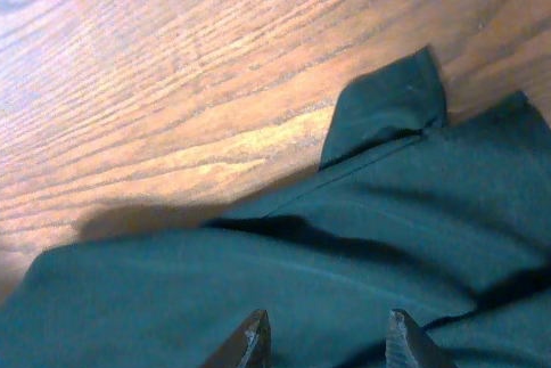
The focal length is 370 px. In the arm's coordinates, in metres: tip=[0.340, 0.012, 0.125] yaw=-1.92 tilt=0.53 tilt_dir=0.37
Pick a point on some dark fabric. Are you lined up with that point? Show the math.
Dark fabric: at (444, 223)
Where the gripper would land: (410, 255)
Gap right in the picture ≈ 0.019 m
Gap up in the picture ≈ 0.020 m
Picture right, in the arm's axes = (cos(yaw), sin(yaw)) = (cos(-1.92), sin(-1.92)) = (-0.342, -0.940)
Picture up, in the arm's axes = (-sin(yaw), cos(yaw)) = (0.940, -0.342)
Move = gap right · picture right + gap up · picture up = 0.019 · (-0.342, -0.940) + 0.020 · (0.940, -0.342) = (0.012, -0.025) m
Target = tip + move = (0.340, 0.012) + (0.012, -0.025) = (0.352, -0.013) m
Length of the move = √(0.012² + (-0.025)²) = 0.028 m
Lined up (within 0.02 m)? 0.028 ≥ 0.02, so no
